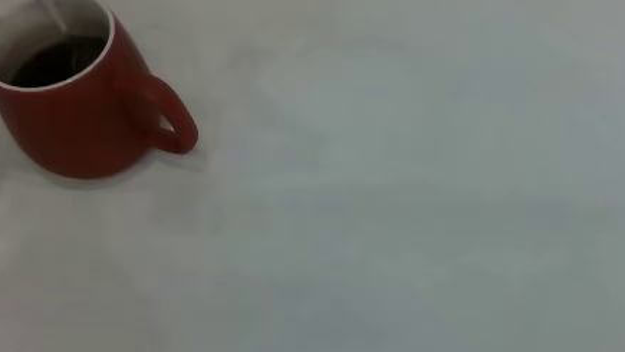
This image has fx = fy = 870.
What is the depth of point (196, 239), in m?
0.556
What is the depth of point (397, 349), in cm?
51.7
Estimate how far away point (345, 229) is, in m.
0.557
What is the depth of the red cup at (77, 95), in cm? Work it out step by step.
Real size ≈ 9.5 cm
Endpoints: (14, 138), (140, 54)
Size in pixels = √((140 - 14)² + (138 - 54)²) = 151 px
Distance from the camera = focal length × real size / size in pixels = 870 × 9.5 / 151 = 54.7 cm
